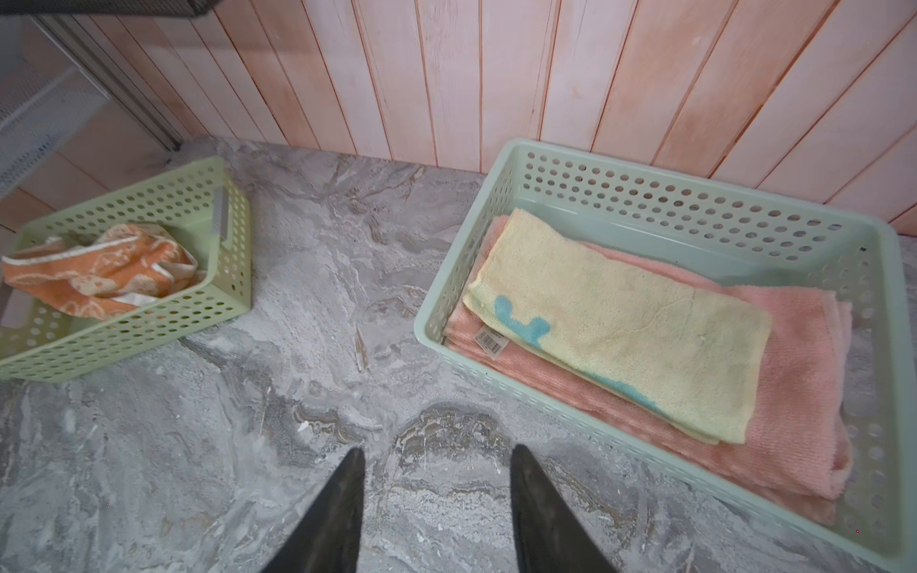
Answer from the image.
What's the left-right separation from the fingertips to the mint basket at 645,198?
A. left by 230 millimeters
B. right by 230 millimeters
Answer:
B. right by 230 millimeters
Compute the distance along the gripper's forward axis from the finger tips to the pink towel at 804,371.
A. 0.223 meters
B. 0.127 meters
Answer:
B. 0.127 meters
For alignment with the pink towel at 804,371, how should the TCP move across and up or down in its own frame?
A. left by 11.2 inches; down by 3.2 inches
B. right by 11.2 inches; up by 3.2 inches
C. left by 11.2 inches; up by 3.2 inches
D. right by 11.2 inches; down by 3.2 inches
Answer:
D. right by 11.2 inches; down by 3.2 inches
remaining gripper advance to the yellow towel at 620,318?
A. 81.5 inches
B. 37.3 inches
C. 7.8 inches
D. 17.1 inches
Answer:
C. 7.8 inches
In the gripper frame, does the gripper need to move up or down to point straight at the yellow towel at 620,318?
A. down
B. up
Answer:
A. down
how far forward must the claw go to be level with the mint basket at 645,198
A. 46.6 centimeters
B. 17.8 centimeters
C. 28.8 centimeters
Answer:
C. 28.8 centimeters
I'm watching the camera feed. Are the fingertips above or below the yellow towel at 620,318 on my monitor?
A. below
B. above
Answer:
A. below
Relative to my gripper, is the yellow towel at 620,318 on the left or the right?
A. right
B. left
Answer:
A. right
